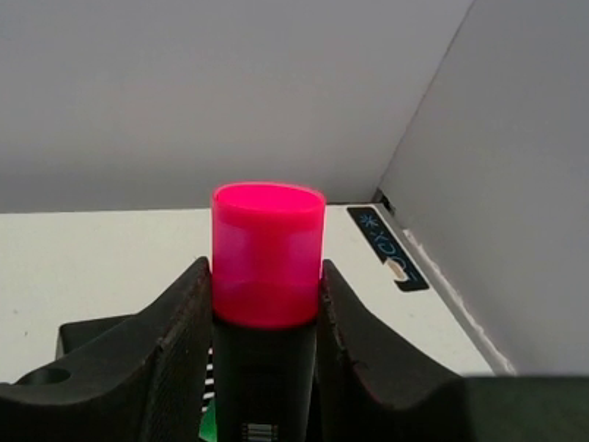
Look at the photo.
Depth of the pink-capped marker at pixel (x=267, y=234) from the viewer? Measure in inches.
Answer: 4.9 inches.
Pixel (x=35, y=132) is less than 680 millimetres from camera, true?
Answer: Yes.
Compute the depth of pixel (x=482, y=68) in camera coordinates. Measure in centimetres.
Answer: 50.6 centimetres.
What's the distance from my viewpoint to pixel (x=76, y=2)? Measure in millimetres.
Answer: 369 millimetres.
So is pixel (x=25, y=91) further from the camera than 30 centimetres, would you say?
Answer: Yes.
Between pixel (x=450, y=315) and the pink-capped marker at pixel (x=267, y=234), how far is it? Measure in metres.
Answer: 0.407 metres.
